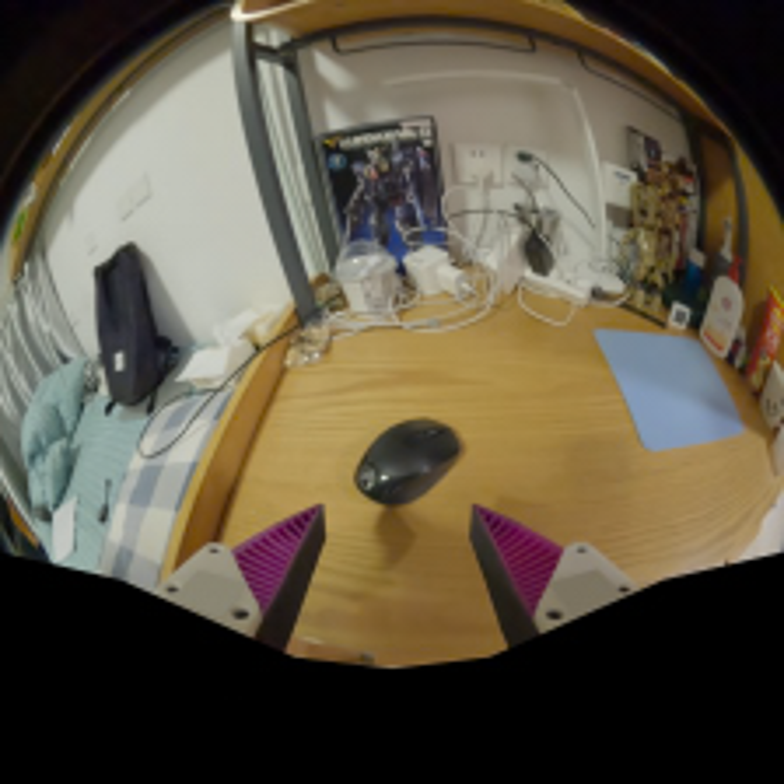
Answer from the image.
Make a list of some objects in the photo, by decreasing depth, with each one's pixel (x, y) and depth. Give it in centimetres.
1. white power adapter: [425, 264]; 45.6 cm
2. white power adapter: [453, 281]; 44.7 cm
3. white power strip: [554, 285]; 42.6 cm
4. white wall socket: [474, 162]; 42.5 cm
5. clear plastic container: [365, 271]; 41.7 cm
6. model kit box: [383, 180]; 41.5 cm
7. white wall socket: [533, 176]; 41.1 cm
8. black computer mouse: [407, 460]; 25.1 cm

